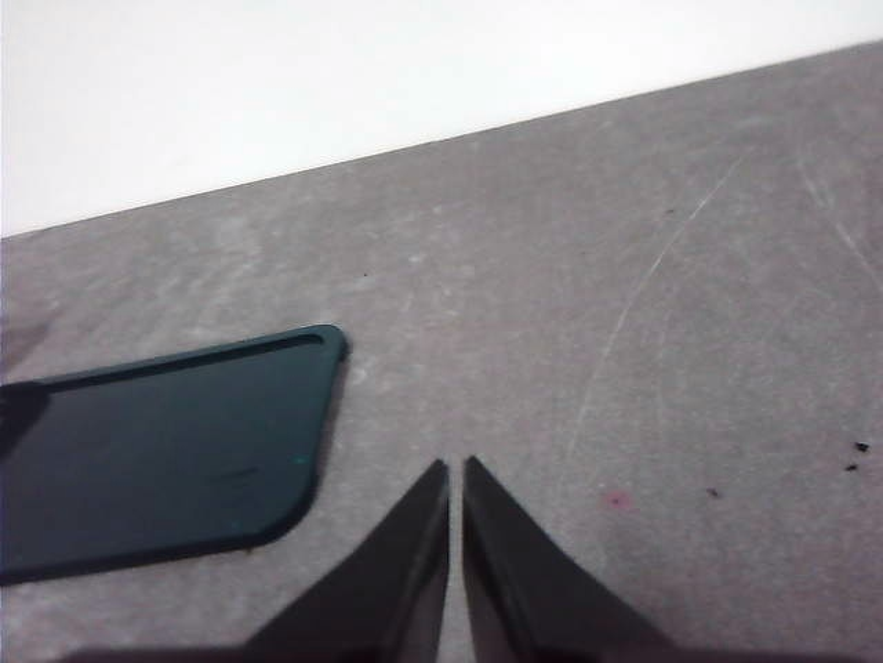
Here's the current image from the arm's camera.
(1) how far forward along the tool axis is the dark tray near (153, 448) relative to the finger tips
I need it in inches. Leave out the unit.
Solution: 7.5
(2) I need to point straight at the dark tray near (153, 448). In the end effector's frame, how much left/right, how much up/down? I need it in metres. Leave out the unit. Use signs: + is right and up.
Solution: [-0.163, -0.112]
